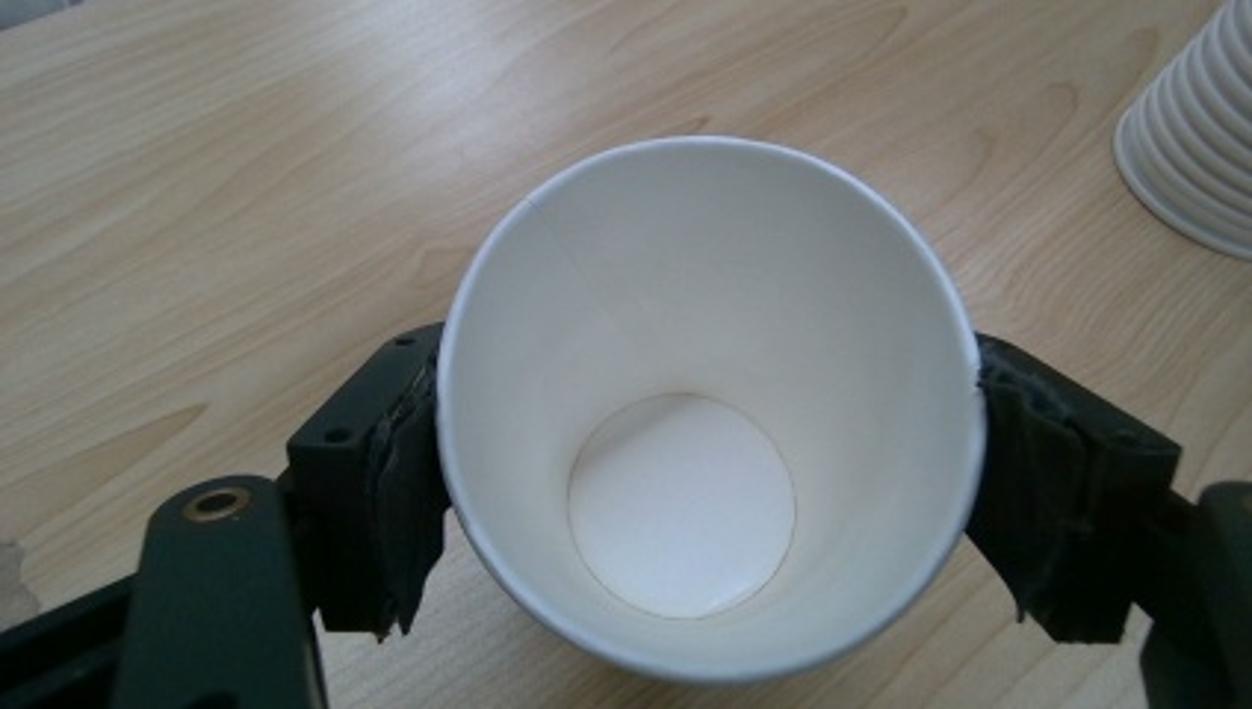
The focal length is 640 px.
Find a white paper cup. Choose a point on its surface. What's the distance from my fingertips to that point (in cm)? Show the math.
Where the fingertips would meet: pixel (683, 366), depth ≈ 11.2 cm
White paper cup: pixel (710, 400), depth ≈ 15.3 cm
Ahead = object depth - fingertip depth = 15.3 - 11.2 = 4.1 cm
Right of the fingertips ≈ 1.0 cm
Down from the fingertips ≈ 0.9 cm
Total distance = √(ahead² + right² + down²) = √(4.1² + 1.0² + 0.9²) = 4.3 cm
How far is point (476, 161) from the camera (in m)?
0.21
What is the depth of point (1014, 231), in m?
0.20
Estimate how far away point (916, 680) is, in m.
0.14
